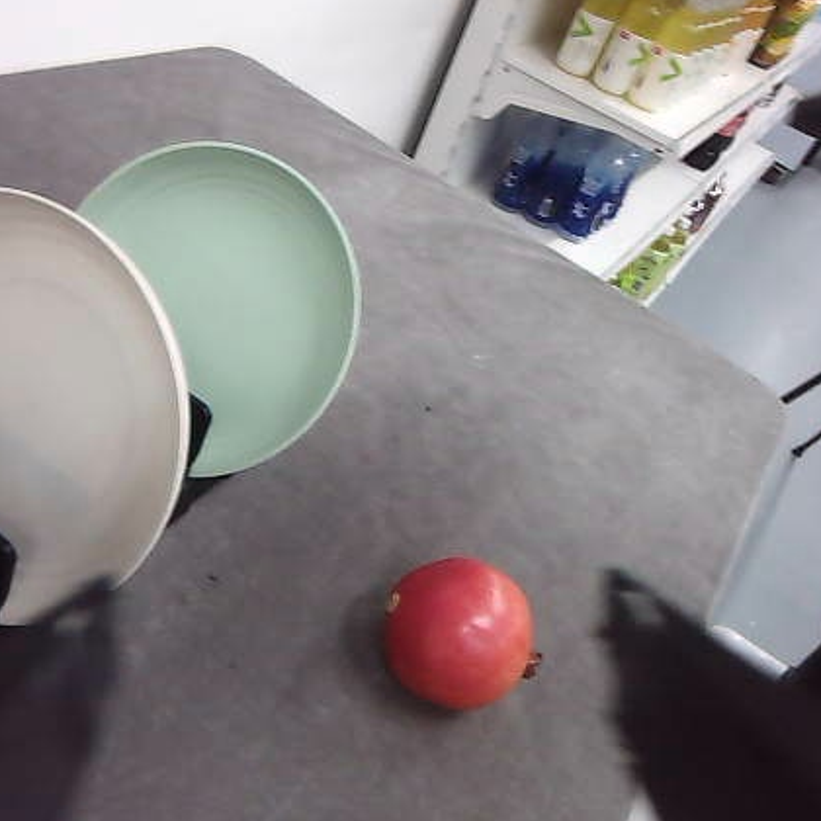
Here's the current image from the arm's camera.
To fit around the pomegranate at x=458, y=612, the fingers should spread 82 millimetres.
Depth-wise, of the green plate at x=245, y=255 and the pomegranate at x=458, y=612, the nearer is the pomegranate.
